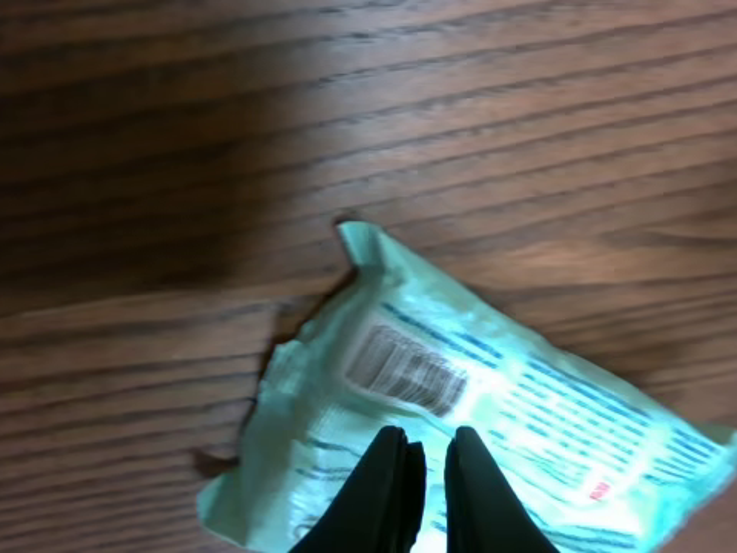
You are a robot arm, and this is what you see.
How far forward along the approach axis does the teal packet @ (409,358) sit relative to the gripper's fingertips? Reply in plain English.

Along the gripper's pointing direction, the teal packet @ (409,358) lies ahead of the fingertips by 1.3 cm.

